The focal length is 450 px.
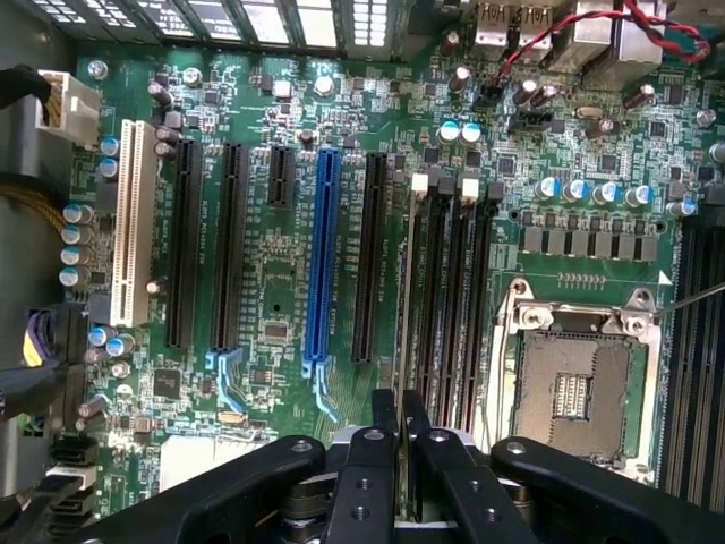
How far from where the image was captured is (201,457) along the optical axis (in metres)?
0.19

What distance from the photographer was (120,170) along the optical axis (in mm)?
182

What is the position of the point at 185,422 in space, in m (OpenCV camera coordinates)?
(-0.080, 0.066, 0.202)

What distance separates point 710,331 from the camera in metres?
0.20

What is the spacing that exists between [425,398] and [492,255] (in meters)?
0.07

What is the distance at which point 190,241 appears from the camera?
0.20 metres

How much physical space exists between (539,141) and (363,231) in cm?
9.0

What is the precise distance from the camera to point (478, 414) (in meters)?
0.20

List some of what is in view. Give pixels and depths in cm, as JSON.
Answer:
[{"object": "ram", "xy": [403, 306], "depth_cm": 19.2}, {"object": "board", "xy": [271, 317], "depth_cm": 20.1}, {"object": "socket", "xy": [578, 385], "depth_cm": 20.0}]

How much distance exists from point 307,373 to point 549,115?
0.489 ft

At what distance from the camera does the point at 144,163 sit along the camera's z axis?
185 mm

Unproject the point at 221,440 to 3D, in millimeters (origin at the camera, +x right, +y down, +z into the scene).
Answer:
(-63, 73, 199)

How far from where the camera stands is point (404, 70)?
0.646 feet

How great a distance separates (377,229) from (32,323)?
5.54 inches

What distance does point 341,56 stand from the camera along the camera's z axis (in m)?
0.20
